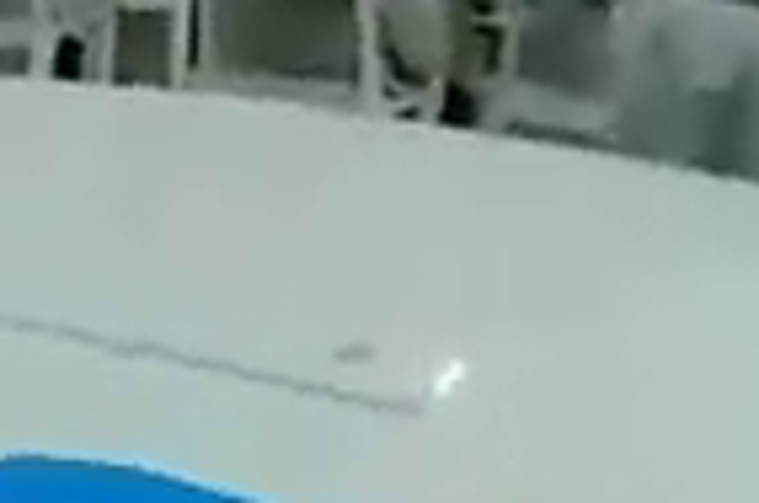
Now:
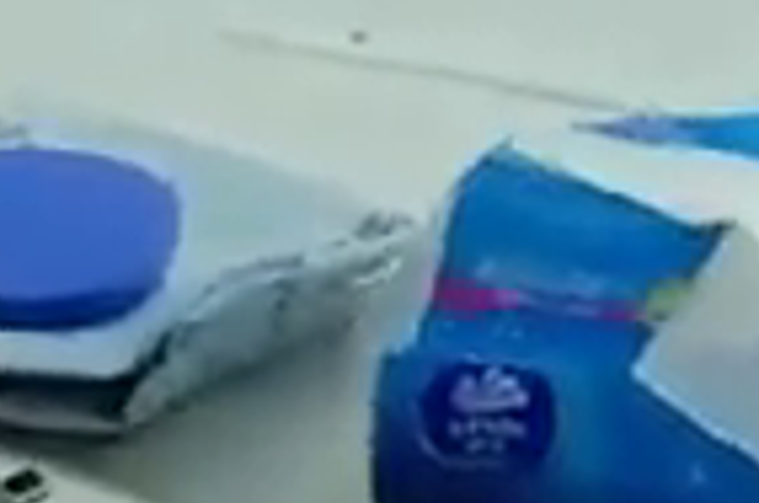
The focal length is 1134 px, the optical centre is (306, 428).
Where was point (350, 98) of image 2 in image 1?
out of view
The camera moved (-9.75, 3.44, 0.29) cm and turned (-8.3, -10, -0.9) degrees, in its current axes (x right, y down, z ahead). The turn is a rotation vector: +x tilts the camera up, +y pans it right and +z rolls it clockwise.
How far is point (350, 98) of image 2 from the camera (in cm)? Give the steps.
Match in image 1: out of view, so can't triangulate
Estimated depth ≈ 44.6 cm
